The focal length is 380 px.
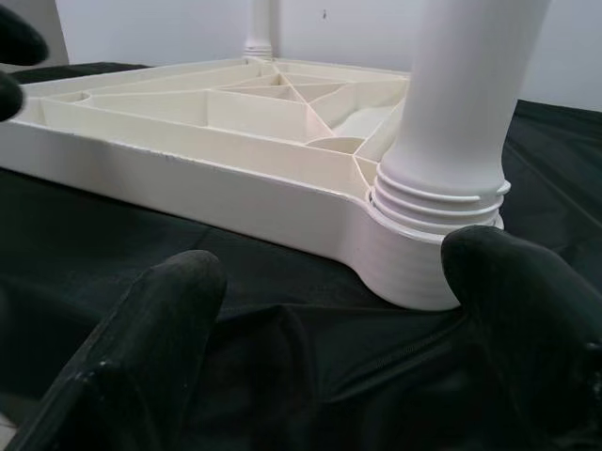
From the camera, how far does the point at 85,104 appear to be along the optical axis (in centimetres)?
28.1

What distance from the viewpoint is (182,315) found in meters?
0.072

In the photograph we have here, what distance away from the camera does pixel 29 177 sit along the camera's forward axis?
0.249 m

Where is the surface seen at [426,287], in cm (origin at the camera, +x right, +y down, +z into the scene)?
(4.9, 2.5, 14.6)

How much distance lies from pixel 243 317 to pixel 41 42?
0.154m

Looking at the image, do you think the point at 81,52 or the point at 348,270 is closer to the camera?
the point at 348,270

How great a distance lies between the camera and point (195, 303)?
0.255ft

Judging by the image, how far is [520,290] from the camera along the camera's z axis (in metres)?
0.070

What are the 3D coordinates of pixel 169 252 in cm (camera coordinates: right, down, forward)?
(-6.2, 1.4, 17.9)

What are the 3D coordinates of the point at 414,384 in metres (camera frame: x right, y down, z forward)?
(0.039, 0.056, 0.129)

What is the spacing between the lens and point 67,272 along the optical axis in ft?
0.521

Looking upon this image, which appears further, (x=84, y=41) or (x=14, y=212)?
(x=84, y=41)

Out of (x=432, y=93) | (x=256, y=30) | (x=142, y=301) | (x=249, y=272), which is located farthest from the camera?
(x=256, y=30)

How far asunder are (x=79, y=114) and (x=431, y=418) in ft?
0.926

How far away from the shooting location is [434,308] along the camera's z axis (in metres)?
0.153

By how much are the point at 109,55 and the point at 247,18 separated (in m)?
0.326

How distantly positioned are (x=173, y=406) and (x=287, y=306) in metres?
0.084

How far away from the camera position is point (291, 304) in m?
0.150

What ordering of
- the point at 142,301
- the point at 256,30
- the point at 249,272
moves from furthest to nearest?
the point at 256,30, the point at 249,272, the point at 142,301

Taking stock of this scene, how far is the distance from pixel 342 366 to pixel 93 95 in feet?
0.944

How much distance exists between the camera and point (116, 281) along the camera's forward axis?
156 millimetres

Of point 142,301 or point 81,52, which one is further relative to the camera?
point 81,52

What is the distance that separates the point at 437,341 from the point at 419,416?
0.032 meters
